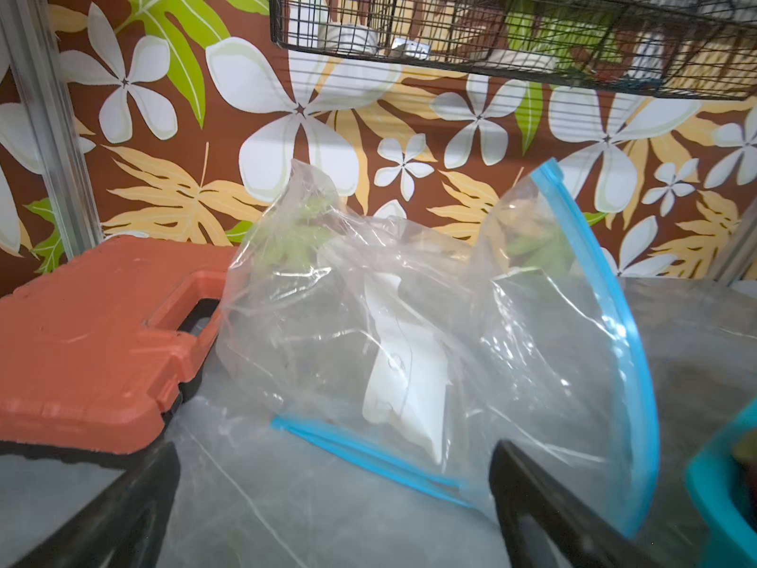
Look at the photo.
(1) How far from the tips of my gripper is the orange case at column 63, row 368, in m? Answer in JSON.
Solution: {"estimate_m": 0.235}
